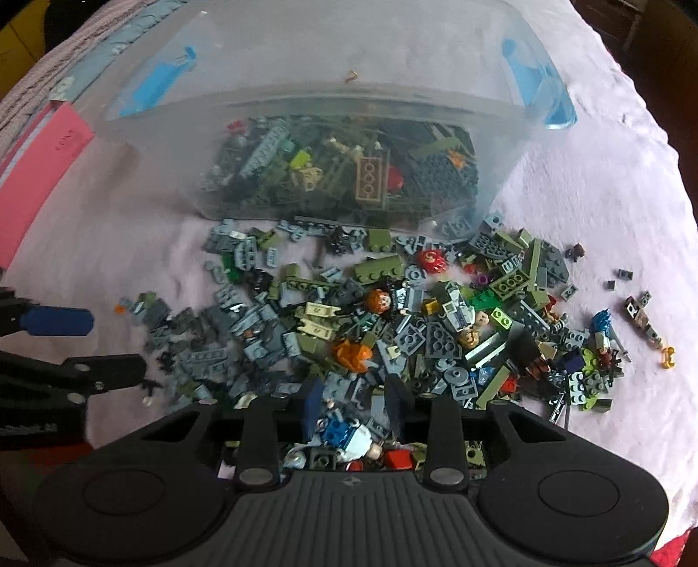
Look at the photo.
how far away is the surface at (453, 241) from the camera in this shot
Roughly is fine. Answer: roughly 24 cm
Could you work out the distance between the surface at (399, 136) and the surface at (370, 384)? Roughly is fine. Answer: roughly 15 cm
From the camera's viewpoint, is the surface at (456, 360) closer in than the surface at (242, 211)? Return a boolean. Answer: true
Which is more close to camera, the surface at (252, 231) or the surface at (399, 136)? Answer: the surface at (399, 136)
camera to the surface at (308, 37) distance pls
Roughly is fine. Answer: roughly 38 cm
